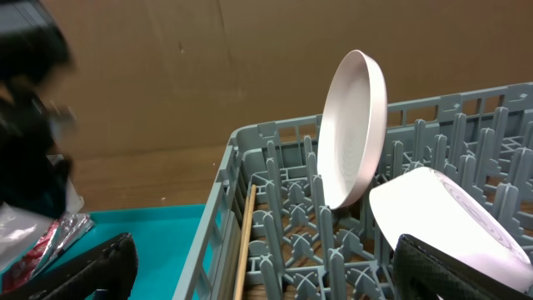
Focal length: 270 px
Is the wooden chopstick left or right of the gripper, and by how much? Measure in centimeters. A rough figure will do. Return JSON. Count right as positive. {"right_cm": -2}
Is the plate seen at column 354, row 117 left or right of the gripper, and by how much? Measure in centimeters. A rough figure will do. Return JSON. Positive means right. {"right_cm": 11}
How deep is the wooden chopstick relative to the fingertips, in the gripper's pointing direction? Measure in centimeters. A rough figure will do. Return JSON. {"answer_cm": 24}
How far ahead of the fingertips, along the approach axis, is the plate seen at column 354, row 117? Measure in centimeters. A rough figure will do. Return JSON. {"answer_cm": 25}
